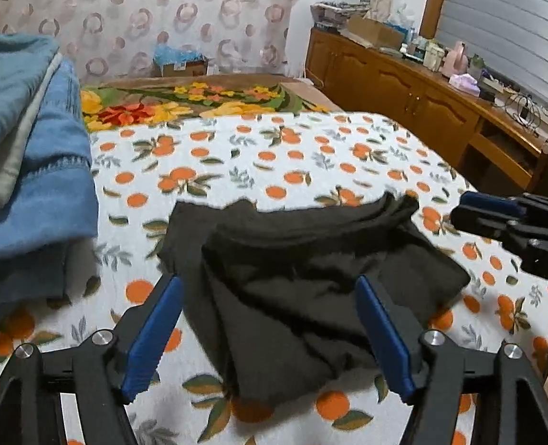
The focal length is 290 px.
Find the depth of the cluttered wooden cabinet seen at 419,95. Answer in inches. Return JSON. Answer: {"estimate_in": 50.7}
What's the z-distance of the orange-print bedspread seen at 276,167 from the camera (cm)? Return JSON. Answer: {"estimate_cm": 32.0}
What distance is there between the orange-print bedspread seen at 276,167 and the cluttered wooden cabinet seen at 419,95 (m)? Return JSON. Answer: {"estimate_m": 1.360}
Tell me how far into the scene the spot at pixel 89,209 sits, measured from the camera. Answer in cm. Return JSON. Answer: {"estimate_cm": 17.0}
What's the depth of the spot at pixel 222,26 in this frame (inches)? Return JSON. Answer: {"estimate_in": 66.1}
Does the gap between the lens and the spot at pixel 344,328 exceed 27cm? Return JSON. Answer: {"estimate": false}
